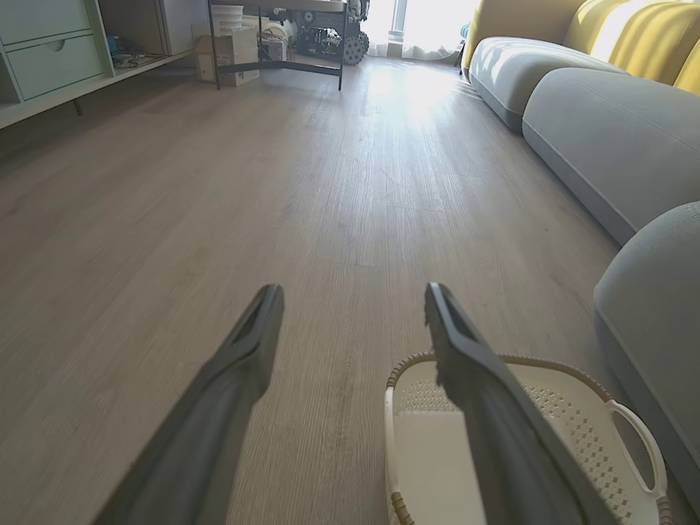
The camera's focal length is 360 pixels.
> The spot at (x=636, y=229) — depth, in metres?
0.869 m
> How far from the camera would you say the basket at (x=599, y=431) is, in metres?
0.445 m
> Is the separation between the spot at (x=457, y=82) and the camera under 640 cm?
Yes
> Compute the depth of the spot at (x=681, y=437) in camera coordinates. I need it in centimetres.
44.1 cm
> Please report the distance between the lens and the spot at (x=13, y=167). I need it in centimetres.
115.8 cm
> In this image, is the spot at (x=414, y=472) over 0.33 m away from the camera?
Yes
